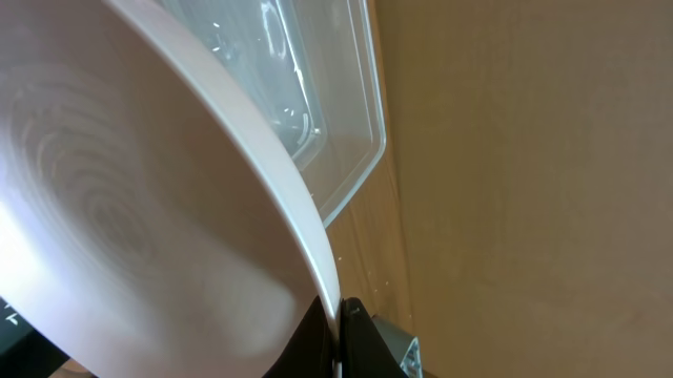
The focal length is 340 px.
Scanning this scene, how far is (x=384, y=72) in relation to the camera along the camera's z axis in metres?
0.574

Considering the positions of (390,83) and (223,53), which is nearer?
(223,53)

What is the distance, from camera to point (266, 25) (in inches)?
13.80

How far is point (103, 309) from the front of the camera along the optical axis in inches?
5.65

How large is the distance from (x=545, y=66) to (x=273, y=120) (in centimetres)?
35.1

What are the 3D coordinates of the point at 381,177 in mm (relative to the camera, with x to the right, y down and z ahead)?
(81, -23, 645)

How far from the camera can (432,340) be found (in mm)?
1044

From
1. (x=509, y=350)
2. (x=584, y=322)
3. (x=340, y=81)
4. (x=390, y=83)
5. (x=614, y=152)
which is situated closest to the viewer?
(x=340, y=81)

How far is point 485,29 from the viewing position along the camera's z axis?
1.473 feet

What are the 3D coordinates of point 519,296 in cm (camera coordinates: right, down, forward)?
(38.4, 22.4, 71.5)

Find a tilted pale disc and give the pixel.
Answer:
[138, 211]

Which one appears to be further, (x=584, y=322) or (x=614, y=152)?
(x=584, y=322)

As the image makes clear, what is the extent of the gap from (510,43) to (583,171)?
0.214 metres

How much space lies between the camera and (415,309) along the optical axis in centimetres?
98.4

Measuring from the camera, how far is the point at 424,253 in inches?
31.92

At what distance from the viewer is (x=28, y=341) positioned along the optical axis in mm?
241

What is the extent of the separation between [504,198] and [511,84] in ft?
0.687

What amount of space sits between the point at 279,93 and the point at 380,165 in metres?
0.291
